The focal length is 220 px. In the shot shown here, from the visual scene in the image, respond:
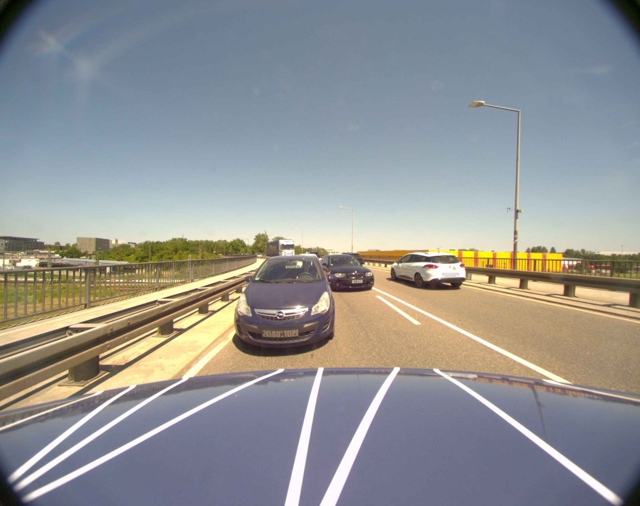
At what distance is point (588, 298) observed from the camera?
22.9ft

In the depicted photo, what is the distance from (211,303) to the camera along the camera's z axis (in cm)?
495

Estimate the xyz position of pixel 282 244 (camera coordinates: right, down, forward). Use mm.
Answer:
(-7204, -2013, 42113)

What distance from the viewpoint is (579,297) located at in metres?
7.07

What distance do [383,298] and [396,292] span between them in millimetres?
1400

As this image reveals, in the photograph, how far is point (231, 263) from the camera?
610 inches

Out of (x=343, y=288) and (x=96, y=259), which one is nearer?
(x=343, y=288)

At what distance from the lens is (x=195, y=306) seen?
422cm

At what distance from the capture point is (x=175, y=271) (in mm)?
8606

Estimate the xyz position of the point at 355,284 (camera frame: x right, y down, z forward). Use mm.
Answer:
(1259, 1046, 8246)

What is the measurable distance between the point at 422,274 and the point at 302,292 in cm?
627

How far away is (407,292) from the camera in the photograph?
8902mm

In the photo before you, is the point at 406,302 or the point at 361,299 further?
the point at 361,299

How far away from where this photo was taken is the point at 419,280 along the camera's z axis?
8.80 m

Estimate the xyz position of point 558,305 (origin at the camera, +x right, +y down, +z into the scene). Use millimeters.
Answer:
(6555, 1366, 6215)

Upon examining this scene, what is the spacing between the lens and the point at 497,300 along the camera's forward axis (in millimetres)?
7154

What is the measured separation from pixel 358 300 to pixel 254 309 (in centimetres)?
476

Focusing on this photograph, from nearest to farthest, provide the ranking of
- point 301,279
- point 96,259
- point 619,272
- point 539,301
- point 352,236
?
point 301,279 < point 539,301 < point 619,272 < point 352,236 < point 96,259

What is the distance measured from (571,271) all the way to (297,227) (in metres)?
58.6

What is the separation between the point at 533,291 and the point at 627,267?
2517mm

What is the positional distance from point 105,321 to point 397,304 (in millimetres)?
7322

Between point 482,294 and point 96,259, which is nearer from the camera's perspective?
point 482,294

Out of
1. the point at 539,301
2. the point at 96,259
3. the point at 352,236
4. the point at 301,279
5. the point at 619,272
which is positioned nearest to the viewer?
the point at 301,279
